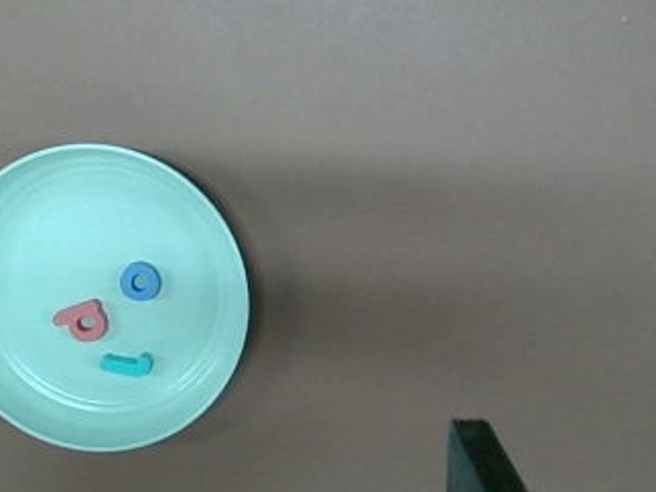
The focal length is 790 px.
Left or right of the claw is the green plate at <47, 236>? Left
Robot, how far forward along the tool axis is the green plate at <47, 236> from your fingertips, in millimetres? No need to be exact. About 347 mm
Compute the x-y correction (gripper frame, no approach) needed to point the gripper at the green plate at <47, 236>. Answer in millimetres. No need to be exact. Left: 134 mm and down: 32 mm
